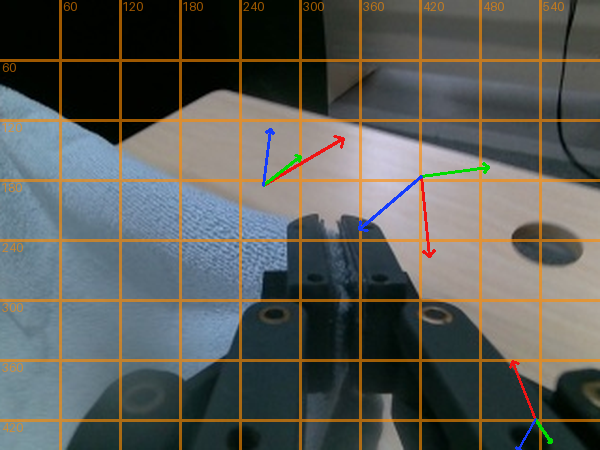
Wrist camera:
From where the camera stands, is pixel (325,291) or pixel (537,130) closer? Pixel (325,291), I think.
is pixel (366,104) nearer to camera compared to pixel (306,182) no
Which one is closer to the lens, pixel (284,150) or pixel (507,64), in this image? Pixel (284,150) is the nearer one.
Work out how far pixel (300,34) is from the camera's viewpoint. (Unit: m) It's 1.28 metres away.
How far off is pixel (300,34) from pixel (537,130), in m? My estimate is 0.91 metres.
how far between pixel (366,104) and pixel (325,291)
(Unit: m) The distance is about 1.91 metres.
